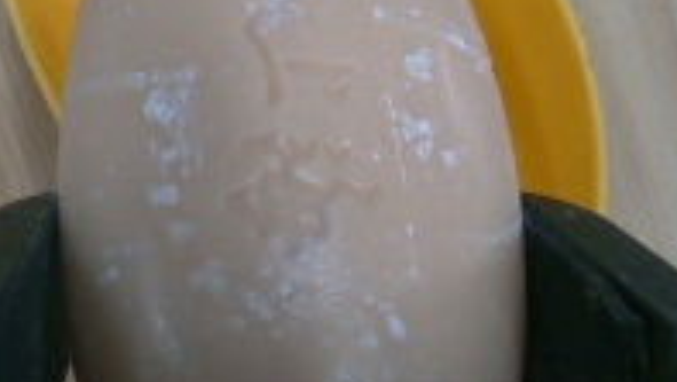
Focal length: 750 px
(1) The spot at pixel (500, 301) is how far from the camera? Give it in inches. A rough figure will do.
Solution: 3in
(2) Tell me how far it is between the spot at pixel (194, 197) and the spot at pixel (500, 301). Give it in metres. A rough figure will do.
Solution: 0.04m
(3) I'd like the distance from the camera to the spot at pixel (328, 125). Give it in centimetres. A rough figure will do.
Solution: 8cm
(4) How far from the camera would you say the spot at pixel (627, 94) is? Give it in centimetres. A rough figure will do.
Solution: 18cm
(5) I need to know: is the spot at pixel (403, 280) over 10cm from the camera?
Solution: No
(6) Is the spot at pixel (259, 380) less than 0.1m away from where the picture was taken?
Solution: Yes
